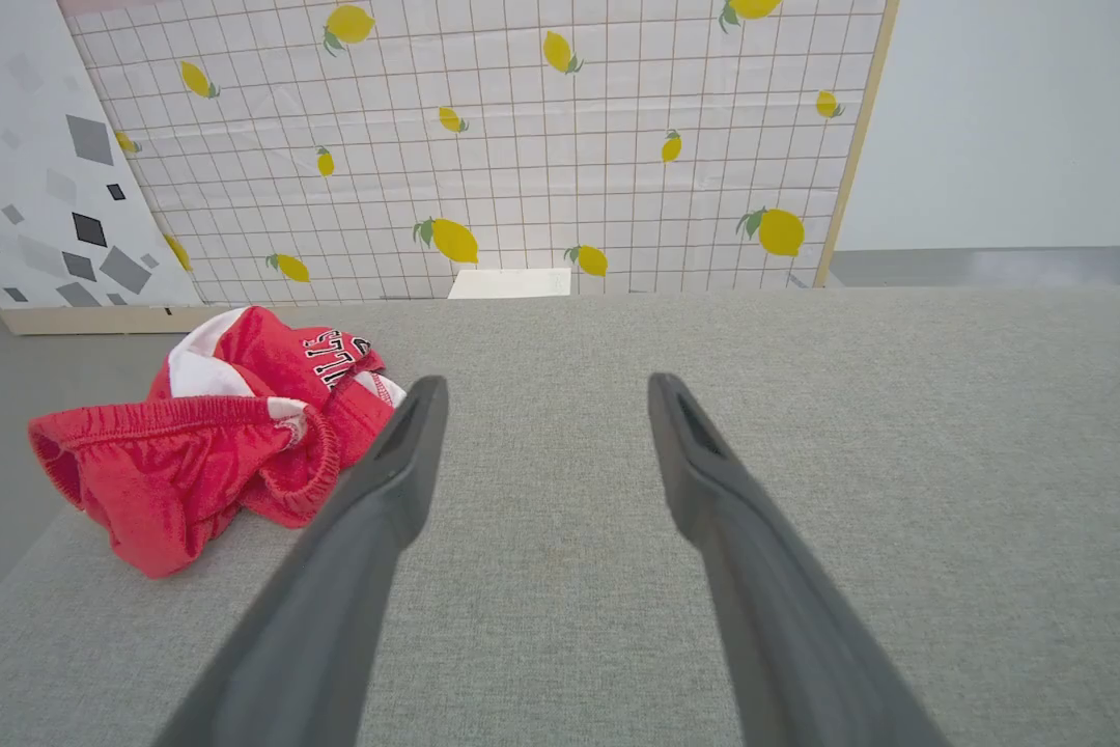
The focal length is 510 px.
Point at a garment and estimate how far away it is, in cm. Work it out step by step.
Pixel: (261, 416)
Edges: (176, 346), (275, 521)
Span in pixels = sqrt((275 - 176)**2 + (521 - 346)**2) = 201 px
Actual span ~ 11.0 cm
Distance = focal length * actual span / span in pixels = 510 * 11.0 / 201 = 27.9 cm
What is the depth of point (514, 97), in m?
0.804
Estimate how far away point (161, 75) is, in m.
0.819
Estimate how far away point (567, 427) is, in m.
0.306
